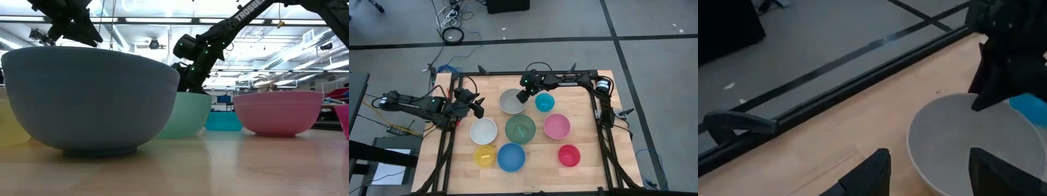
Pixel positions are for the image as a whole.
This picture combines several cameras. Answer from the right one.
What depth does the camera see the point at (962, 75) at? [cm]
49.8cm
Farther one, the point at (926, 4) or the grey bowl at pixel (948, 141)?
the point at (926, 4)
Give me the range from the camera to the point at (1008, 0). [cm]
27.5cm
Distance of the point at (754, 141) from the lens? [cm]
40.7cm
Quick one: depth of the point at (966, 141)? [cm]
37.2cm
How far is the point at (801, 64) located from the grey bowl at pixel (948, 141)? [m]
1.582m
